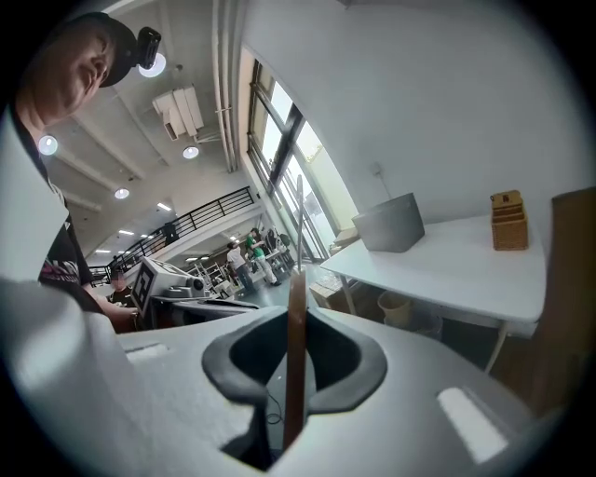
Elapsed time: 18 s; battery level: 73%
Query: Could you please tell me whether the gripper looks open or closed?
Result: The gripper appears to be closed around a thin brown upright object.
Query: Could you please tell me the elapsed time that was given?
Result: 18 seconds
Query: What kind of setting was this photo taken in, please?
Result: A large indoor workspace
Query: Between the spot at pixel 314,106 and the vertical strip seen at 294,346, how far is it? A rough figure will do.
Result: 1.8 meters.
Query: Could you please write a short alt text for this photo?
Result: A fisheye view from a gripper shows a person in a cap, a white table and a tall window in a bright indoor space.
